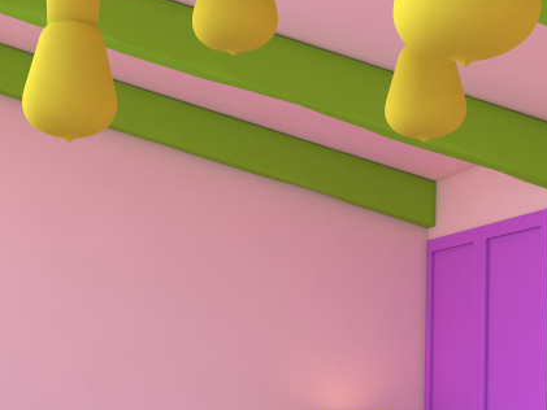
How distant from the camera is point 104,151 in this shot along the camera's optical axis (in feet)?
23.3

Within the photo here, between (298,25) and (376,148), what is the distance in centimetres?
185

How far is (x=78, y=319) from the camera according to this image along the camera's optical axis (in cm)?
693

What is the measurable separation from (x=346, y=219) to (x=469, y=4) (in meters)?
6.58

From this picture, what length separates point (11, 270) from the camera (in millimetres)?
6881

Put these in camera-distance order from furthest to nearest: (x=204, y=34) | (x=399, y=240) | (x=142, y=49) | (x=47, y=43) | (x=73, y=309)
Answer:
(x=399, y=240)
(x=73, y=309)
(x=142, y=49)
(x=204, y=34)
(x=47, y=43)

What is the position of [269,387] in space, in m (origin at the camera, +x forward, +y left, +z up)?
(7.14, 0.02, -1.13)

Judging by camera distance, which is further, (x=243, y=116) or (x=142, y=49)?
(x=243, y=116)

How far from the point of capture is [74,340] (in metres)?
6.91

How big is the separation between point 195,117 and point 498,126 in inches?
83.7

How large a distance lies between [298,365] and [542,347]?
6.00 ft

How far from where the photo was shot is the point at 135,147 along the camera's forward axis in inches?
281

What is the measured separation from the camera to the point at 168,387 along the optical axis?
7.00 metres

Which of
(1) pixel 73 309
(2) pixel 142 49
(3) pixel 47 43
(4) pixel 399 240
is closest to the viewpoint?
(3) pixel 47 43

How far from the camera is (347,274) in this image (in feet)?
24.1

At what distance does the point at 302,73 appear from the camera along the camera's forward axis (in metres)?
5.46

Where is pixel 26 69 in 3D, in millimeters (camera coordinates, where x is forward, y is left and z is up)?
(6923, 1490, 825)

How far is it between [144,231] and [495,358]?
2.21 metres

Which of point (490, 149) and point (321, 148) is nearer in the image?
point (490, 149)

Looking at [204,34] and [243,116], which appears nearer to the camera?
[204,34]

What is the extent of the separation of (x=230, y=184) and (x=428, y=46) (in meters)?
6.41

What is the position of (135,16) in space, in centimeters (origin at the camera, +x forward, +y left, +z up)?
(533, 63, 87)

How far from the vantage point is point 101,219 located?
23.1 feet
